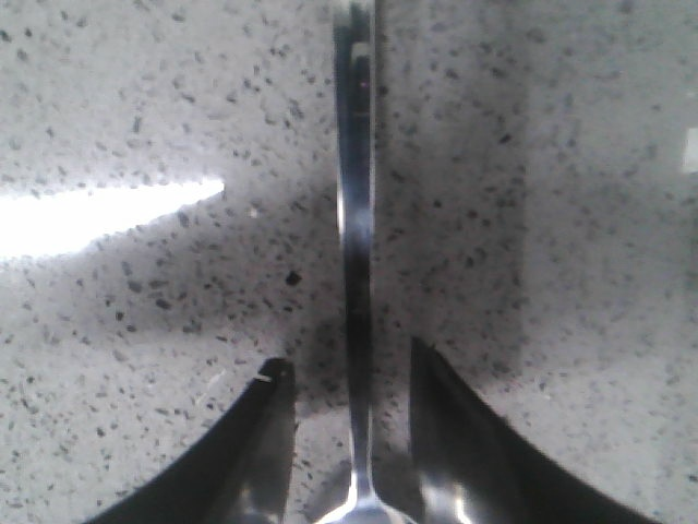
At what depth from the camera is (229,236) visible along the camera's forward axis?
0.117m

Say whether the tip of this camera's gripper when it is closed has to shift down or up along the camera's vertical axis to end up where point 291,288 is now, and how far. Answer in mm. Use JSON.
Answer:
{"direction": "up", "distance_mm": 23}

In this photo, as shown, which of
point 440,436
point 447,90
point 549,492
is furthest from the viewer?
point 447,90

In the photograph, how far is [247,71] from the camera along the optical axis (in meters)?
0.106

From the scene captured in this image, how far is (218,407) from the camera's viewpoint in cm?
13.1

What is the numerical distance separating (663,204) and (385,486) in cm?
9.9

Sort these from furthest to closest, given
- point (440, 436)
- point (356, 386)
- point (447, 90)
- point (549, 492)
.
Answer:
point (356, 386) > point (447, 90) > point (440, 436) > point (549, 492)

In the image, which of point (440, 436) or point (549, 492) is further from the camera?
point (440, 436)

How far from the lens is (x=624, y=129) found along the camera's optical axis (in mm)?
119

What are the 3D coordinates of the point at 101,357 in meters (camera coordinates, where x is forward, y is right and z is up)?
(0.124, -0.056, -0.025)

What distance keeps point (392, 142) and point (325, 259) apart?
0.097 feet

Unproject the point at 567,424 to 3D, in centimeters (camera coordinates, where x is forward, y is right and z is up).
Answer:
(14.4, 5.9, -4.7)

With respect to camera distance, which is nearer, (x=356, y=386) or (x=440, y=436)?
(x=440, y=436)

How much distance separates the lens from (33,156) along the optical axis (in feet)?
0.353

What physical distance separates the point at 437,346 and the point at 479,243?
0.028 m

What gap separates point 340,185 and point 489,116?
0.035 meters

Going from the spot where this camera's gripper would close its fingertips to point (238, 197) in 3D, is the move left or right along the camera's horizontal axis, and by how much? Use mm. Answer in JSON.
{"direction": "left", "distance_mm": 26}

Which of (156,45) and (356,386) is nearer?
(156,45)

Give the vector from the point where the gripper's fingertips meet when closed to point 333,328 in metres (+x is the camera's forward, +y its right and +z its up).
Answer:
(0.011, -0.006, 0.013)

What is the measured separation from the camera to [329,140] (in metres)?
0.112

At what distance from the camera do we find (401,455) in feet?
0.467

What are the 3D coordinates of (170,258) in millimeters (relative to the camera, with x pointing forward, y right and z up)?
(117, -38, -2)

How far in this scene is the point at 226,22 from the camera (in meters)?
0.103

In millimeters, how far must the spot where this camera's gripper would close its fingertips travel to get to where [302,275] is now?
29

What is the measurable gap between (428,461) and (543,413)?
0.057 m

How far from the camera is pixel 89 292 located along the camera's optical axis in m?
0.118
